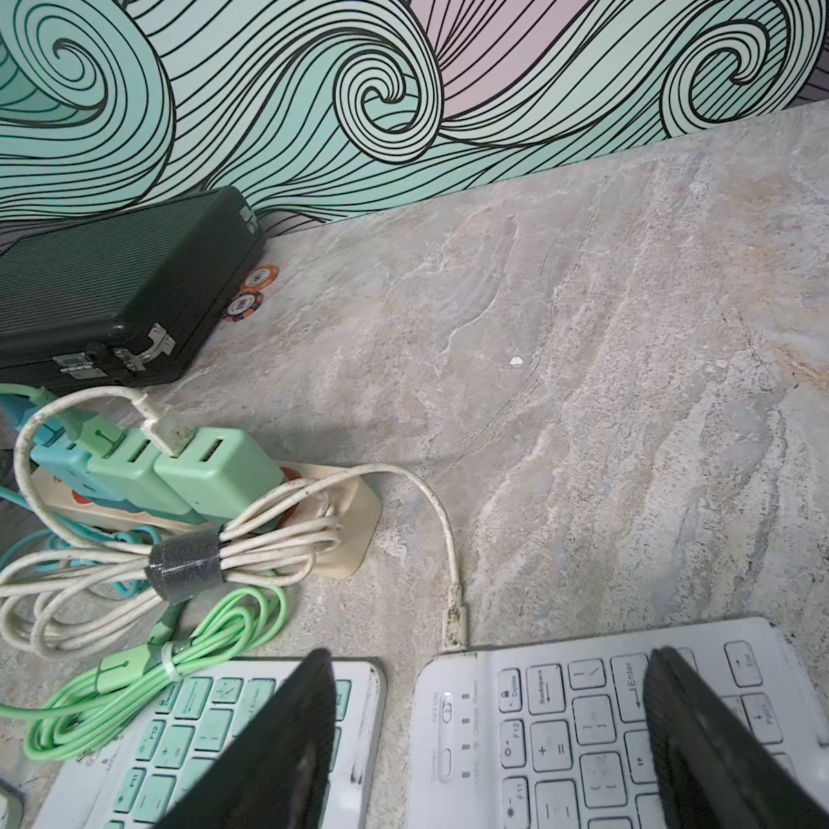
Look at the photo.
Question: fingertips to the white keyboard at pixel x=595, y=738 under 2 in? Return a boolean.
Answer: false

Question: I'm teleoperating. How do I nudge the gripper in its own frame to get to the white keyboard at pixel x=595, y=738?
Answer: 1.6 in right, then 3.7 in down, then 1.7 in forward

